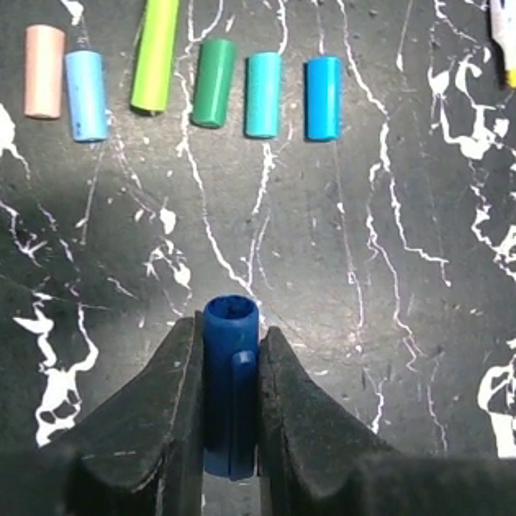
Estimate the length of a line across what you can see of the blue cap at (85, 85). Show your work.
Physical size ≈ 3.1 cm
Opposite edges: (82, 51), (90, 142)
Size in pixels = √((90 - 82)² + (142 - 51)²) = 91 px
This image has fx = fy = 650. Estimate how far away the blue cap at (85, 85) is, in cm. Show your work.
Depth = focal length × physical size / size in pixels = 650 × 3.1 / 91 = 22.1 cm
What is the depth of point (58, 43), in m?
0.222
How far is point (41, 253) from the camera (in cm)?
23.6
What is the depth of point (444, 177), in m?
0.268
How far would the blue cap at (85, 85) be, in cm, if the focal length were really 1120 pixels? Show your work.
Depth = focal length × physical size / size in pixels = 1120 × 3.1 / 91 = 38.2 cm
